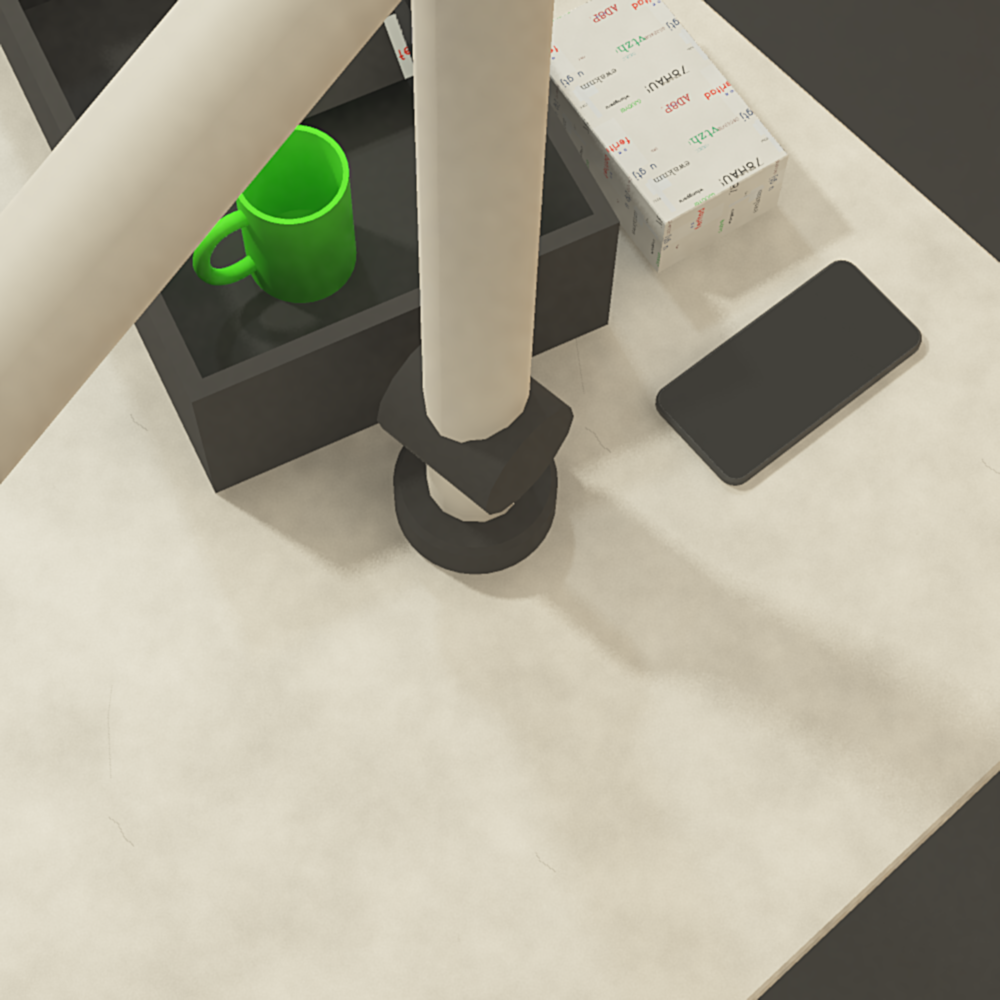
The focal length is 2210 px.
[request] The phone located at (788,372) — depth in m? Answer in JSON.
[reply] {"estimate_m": 1.33}
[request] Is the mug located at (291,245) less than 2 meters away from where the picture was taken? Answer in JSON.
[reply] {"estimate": true}
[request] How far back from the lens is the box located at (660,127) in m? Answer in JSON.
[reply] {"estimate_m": 1.34}
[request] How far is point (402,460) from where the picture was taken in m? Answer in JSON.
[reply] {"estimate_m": 1.27}
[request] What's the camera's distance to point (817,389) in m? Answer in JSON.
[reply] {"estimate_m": 1.32}
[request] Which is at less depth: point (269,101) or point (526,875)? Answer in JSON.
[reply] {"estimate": "point (269,101)"}
